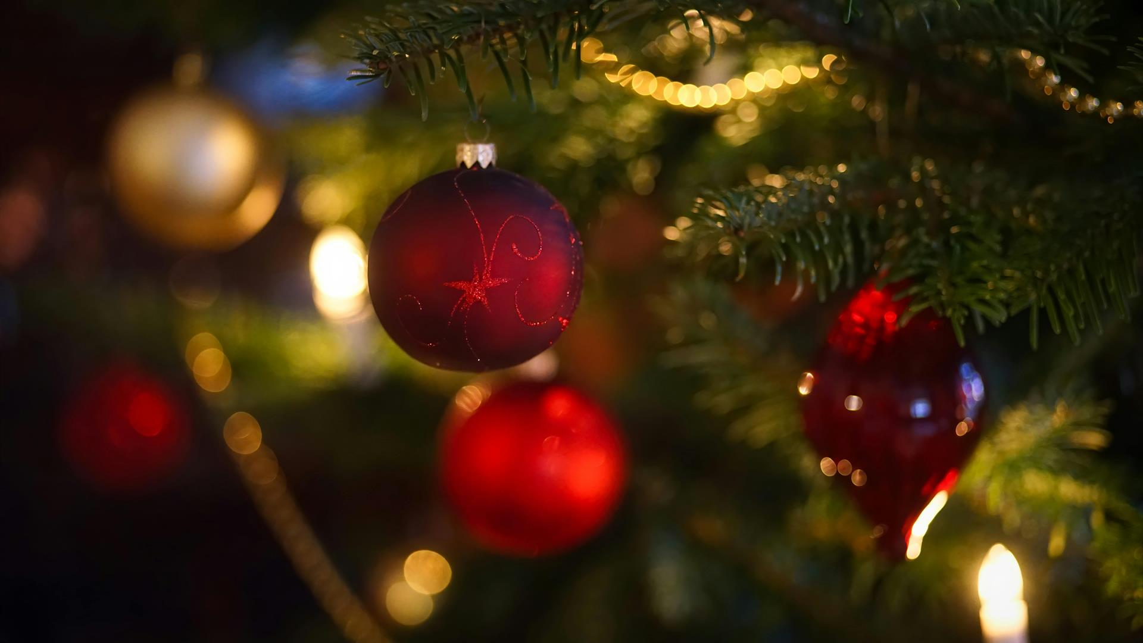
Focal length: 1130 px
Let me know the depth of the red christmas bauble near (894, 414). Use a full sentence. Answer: The depth of the red christmas bauble near (894, 414) is 397 millimeters.
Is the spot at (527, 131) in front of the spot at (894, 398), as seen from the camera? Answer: No
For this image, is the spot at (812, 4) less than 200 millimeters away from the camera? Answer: No
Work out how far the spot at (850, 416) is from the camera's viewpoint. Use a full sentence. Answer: The spot at (850, 416) is at a depth of 404 millimeters.
